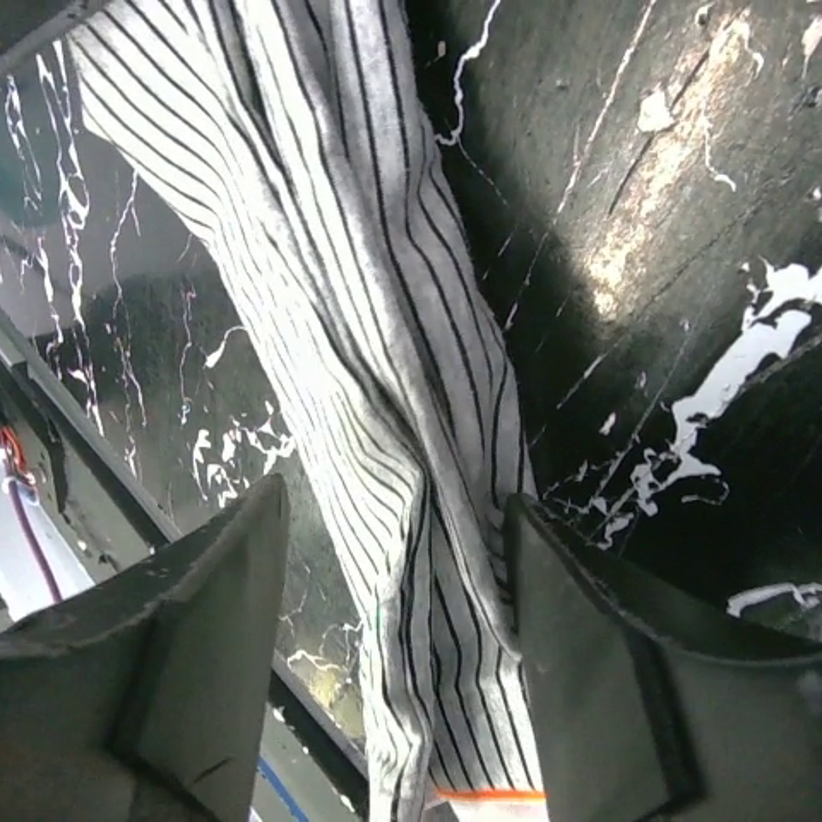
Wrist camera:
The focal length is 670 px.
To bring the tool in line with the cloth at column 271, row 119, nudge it left.
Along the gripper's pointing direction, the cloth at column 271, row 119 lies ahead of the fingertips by 4.8 centimetres.
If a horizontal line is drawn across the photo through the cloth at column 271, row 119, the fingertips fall below it.
